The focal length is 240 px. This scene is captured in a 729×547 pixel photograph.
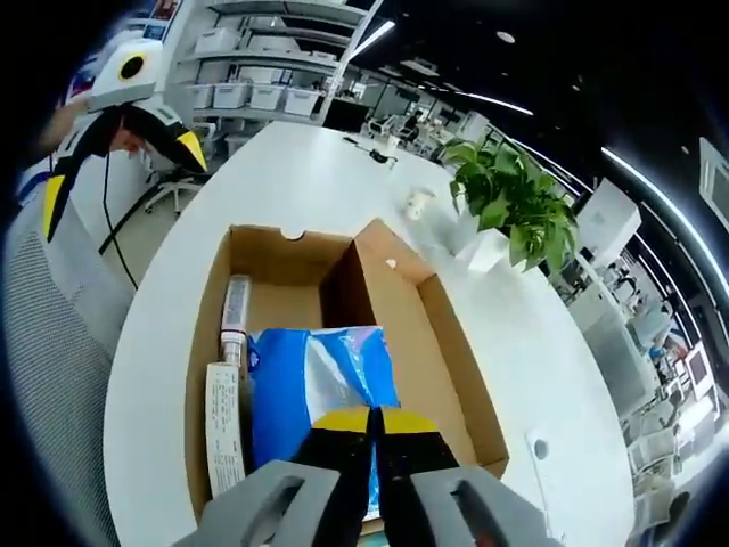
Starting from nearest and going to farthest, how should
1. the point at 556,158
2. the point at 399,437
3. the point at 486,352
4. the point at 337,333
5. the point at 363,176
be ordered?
the point at 399,437 < the point at 337,333 < the point at 486,352 < the point at 363,176 < the point at 556,158

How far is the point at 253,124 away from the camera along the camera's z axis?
2.009 metres

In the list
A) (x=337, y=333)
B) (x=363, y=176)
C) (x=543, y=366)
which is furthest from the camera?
(x=363, y=176)

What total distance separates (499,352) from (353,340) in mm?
353

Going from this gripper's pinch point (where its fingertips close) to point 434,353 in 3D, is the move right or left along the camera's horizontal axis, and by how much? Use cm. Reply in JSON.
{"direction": "right", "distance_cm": 6.7}

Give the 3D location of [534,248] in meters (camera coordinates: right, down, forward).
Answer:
(0.351, -0.099, 0.441)

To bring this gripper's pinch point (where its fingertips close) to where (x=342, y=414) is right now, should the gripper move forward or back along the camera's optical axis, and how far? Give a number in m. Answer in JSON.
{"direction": "back", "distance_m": 0.033}

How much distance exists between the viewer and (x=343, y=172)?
0.697 metres

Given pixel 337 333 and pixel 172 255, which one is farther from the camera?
pixel 172 255

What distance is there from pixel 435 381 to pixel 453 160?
0.485 m

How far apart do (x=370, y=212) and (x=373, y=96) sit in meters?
6.288

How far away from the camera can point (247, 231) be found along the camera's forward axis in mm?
237

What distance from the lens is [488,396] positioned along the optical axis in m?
0.257

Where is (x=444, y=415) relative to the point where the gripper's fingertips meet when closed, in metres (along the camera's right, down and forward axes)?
(0.070, 0.086, 0.121)

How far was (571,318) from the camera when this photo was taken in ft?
2.302

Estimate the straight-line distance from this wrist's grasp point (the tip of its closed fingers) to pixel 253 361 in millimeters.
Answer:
93

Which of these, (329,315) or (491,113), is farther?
(491,113)

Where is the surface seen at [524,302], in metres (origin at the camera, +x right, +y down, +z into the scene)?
(0.415, 0.023, 0.580)

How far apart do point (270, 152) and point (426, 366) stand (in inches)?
30.85

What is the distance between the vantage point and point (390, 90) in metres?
4.516

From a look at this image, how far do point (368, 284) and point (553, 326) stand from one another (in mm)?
638

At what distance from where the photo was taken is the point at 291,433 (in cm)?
10.5

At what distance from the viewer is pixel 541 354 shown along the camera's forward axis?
17.71 inches

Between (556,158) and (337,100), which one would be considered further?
(556,158)

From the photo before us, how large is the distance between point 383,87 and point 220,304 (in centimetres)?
677.0

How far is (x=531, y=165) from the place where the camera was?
0.328 metres

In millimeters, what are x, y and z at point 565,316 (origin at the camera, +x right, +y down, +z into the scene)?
(700, 81, 683)
